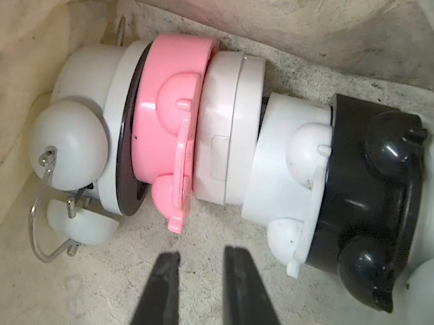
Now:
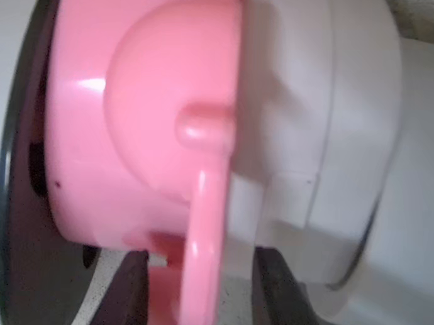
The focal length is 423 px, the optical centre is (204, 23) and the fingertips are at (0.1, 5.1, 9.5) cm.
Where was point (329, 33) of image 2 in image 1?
[235, 87]
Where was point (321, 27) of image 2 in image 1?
[232, 85]
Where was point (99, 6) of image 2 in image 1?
[154, 74]
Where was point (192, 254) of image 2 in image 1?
[179, 148]
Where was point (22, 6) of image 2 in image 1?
[134, 65]
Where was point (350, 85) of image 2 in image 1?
[240, 104]
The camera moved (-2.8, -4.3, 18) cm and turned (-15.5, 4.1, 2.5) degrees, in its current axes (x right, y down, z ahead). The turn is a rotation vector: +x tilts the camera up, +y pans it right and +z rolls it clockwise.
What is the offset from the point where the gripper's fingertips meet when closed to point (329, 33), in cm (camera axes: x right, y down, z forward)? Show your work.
In image 1: (235, 87)
Lens distortion: small
Corrected for the turn = (235, 87) rotated by (15.5, -4.1, -2.5) degrees = (205, -29)
Parallax in x = 205 - 329 = -124 px
Pixels from centre = 205 - 204 = 1 px
Depth = (focal length · move right - pixels from centre · move ahead) / parallax = (423 · (-2.8) - 1 · 18) / (-124) = (-1184.4 - 18) / (-124) = -1202.4 / (-124) = 9.7 cm
Right of the camera = (x - centre x) · depth / focal length = (329 - 204) · 9.7 / 423 = 2.9 cm
Down from the camera = (y - centre y) · depth / focal length = (33 - 23) · 9.7 / 423 = 0.2 cm
Offset = (right, down, depth) - fingertips = (2.9, 0.2, 9.7) - (0.1, 5.1, 9.5) = (2.8, -4.9, 0.2) cm
Would closing now pinch that exact spot? no
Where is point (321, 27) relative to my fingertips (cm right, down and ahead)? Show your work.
In image 1: (232, 85)
Lens distortion: small
Corrected for the turn = (232, 85) rotated by (15.5, -4.1, -2.5) degrees = (202, -31)
Parallax in x = 202 - 321 = -119 px
Pixels from centre = 202 - 204 = -2 px
Depth = (focal length · move right - pixels from centre · move ahead) / parallax = (423 · (-2.8) - (-2) · 18) / (-119) = (-1184.4 - (-36)) / (-119) = -1148.4 / (-119) = 9.7 cm
Right of the camera = (x - centre x) · depth / focal length = (321 - 204) · 9.7 / 423 = 2.7 cm
Down from the camera = (y - centre y) · depth / focal length = (27 - 23) · 9.7 / 423 = 0.1 cm
Offset = (right, down, depth) - fingertips = (2.7, 0.1, 9.7) - (0.1, 5.1, 9.5) = (2.6, -5.0, 0.2) cm
Would closing now pinch that exact spot? no
